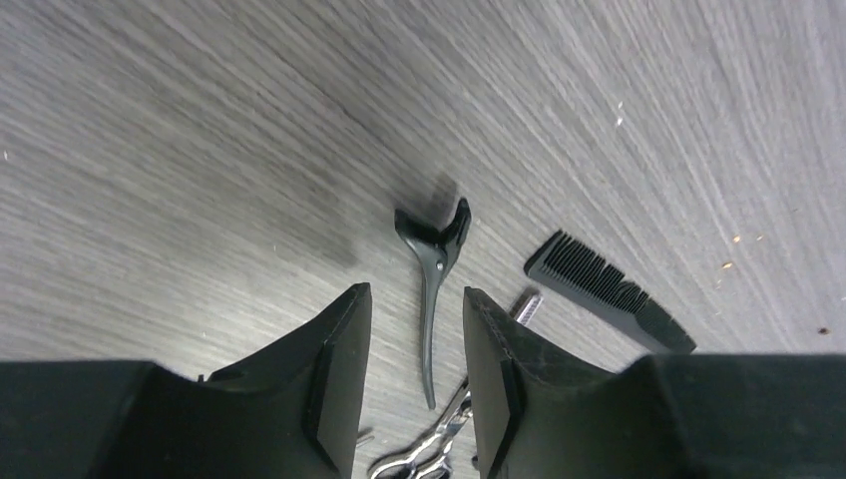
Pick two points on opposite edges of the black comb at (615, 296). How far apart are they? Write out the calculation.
Real size ≈ 2.4 cm
Edge pixels: (602, 319), (625, 280)
Apparent size = √((625 - 602)² + (319 - 280)²) = 45 px
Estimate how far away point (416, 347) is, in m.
0.19
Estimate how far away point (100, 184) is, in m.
0.12
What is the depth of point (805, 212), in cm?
23.4
